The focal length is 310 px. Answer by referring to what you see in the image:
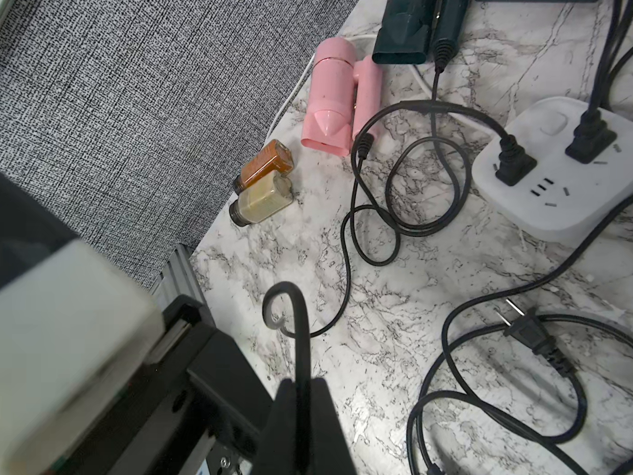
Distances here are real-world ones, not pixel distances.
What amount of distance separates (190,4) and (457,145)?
18.50 inches

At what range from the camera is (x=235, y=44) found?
21.47 inches

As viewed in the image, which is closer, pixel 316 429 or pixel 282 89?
pixel 316 429

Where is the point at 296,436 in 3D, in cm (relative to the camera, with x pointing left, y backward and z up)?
(0.5, -7.5, -4.5)

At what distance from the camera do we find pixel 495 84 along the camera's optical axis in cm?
34.2

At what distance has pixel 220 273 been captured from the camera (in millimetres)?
538

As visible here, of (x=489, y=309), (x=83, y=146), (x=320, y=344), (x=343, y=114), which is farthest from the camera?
(x=83, y=146)

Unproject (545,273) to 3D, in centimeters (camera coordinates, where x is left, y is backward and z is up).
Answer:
(-19.0, -26.2, -2.7)

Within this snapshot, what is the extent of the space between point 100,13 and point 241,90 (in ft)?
0.784

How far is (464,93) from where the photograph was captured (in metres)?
0.362

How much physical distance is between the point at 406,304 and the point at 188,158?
489mm

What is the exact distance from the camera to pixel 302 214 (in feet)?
1.517

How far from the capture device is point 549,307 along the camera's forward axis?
10.00 inches

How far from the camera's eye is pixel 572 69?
0.299 m

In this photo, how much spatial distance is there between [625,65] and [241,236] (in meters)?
0.503

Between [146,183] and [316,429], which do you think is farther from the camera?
[146,183]

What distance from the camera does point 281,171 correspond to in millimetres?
492
